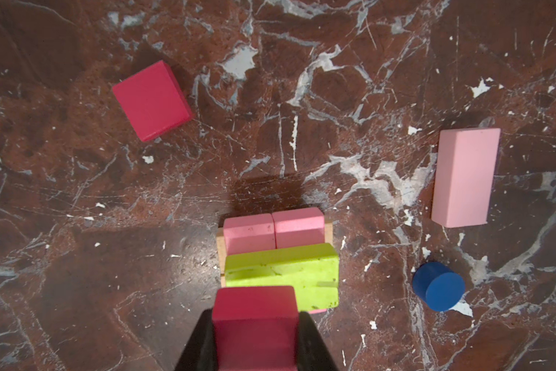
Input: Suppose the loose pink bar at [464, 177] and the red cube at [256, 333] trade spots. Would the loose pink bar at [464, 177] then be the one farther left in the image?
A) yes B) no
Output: A
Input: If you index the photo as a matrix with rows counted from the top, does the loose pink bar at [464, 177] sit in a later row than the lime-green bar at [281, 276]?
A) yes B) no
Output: B
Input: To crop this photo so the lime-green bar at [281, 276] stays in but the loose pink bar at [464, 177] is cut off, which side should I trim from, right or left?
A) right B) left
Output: A
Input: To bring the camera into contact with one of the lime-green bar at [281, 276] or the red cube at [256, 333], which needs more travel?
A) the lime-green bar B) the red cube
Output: A
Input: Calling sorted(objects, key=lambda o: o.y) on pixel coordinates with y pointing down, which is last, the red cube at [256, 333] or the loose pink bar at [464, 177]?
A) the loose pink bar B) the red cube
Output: B
